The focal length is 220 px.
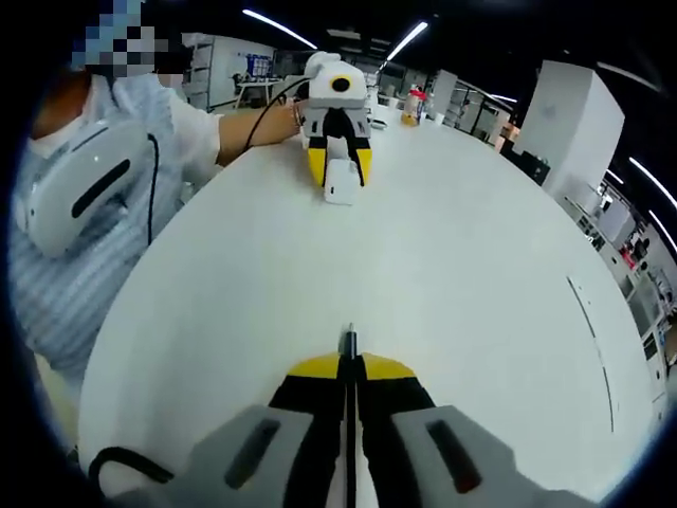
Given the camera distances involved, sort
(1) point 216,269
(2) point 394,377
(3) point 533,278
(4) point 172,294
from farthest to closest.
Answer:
1. (3) point 533,278
2. (1) point 216,269
3. (4) point 172,294
4. (2) point 394,377

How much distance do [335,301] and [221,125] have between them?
376 mm

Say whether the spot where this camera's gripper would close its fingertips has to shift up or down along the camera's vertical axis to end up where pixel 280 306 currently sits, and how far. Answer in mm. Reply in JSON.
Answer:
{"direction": "up", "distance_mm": 23}

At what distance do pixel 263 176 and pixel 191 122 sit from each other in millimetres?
170

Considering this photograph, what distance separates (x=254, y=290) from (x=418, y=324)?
4.71 inches

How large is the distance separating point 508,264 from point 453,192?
172 millimetres

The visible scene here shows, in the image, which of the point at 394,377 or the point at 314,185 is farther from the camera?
the point at 314,185

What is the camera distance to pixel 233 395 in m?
0.094

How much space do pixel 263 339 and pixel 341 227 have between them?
0.129m

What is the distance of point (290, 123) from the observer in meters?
0.329

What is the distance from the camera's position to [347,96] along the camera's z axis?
9.47 inches

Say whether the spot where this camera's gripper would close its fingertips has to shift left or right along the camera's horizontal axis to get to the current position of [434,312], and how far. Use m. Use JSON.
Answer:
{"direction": "right", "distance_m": 0.054}

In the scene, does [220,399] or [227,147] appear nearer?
[220,399]

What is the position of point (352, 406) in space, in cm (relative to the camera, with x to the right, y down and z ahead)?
(0.1, 7.8, 10.0)

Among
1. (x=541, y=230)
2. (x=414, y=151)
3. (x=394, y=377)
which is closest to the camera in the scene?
(x=394, y=377)

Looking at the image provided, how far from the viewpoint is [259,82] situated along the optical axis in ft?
13.996

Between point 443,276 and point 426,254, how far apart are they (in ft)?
0.097

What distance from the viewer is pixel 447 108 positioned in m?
4.996

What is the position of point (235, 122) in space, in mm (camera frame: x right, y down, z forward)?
(-207, -245, 308)

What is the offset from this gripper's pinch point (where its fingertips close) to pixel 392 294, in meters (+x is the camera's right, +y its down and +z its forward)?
(0.021, -0.028, 0.041)

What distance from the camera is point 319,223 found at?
212 mm

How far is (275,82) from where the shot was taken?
4.207m

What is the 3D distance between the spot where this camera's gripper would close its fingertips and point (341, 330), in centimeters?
2.3

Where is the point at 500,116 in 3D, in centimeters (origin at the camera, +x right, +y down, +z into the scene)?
(436.6, -412.0, 441.9)

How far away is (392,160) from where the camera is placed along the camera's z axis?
398 millimetres

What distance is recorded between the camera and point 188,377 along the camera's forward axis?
9.2 cm
